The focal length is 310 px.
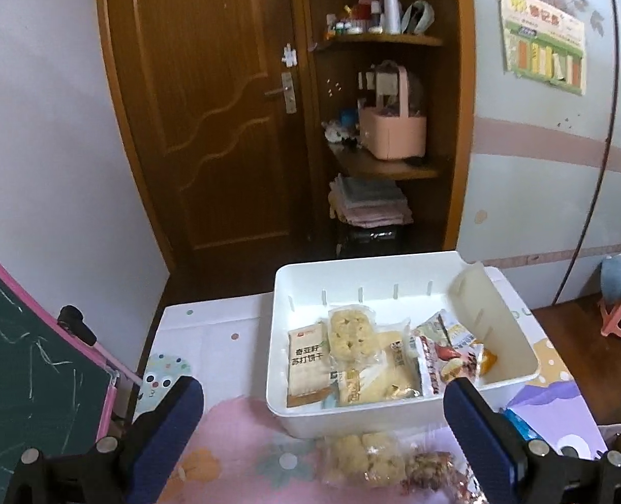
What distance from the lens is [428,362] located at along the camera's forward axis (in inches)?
12.98

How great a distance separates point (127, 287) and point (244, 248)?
25.90 inches

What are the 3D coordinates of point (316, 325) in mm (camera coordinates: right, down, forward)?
(9, 106, 444)

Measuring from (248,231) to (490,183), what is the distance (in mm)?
1164

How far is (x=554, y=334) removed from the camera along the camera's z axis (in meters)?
1.130

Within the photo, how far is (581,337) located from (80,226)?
2245mm

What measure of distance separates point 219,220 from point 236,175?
25.9cm

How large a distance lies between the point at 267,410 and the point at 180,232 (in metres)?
1.389

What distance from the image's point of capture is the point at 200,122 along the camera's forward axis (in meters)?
1.268

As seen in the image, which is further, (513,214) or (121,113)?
(121,113)

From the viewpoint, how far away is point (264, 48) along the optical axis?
44.01 inches

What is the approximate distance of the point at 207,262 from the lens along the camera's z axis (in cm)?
167.2

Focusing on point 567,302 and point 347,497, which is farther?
point 567,302

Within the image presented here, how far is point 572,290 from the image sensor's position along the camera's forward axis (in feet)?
3.959

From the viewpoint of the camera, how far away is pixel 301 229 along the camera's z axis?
5.336ft

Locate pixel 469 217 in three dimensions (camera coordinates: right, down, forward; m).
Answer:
(0.516, -0.127, 0.929)

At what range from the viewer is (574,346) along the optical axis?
104.7cm

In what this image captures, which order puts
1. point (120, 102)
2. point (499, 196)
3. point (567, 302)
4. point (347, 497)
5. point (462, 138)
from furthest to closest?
point (567, 302)
point (120, 102)
point (499, 196)
point (462, 138)
point (347, 497)

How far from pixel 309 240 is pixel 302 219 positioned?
132 mm

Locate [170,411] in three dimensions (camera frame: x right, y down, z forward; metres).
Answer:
(-0.043, 0.047, 0.079)

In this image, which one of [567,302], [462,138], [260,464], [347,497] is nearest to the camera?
[347,497]

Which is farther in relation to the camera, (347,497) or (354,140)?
(354,140)

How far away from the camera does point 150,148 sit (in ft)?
4.238
